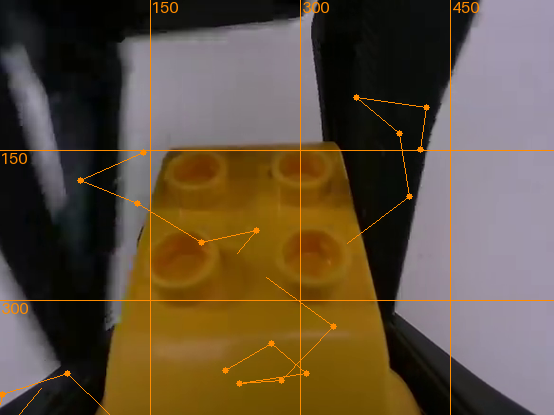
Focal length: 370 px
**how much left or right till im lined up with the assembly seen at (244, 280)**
left 0.3 cm

